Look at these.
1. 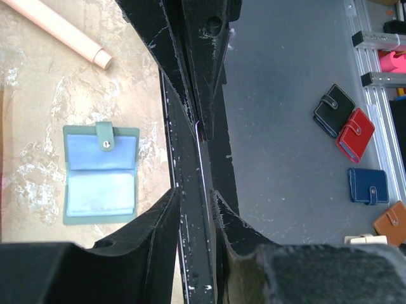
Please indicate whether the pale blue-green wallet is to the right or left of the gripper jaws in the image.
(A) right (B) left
B
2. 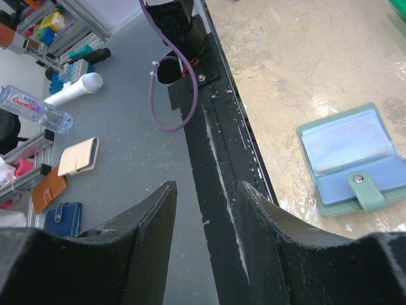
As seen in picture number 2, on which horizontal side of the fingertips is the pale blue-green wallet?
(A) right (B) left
A
